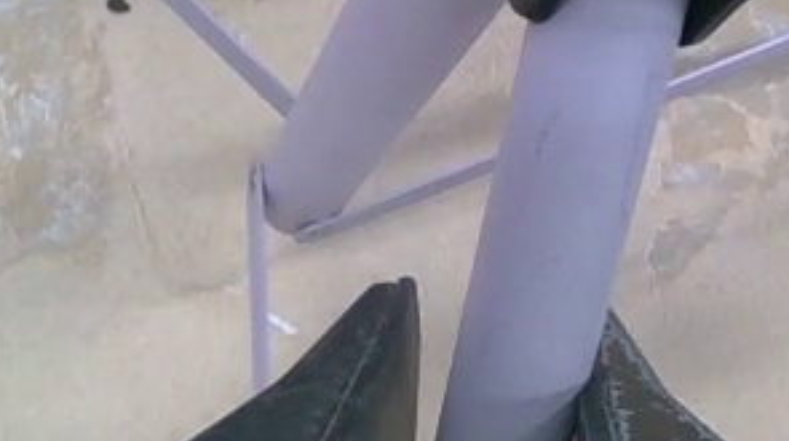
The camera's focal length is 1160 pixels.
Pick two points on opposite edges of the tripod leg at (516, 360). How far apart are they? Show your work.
Physical span ~ 1.2 cm
Endpoints: (459, 346), (586, 377)
Span in pixels = sqrt((586 - 459)**2 + (377 - 346)**2) = 131 px
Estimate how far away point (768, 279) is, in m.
0.345
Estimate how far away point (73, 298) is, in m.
0.270
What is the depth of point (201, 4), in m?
0.306
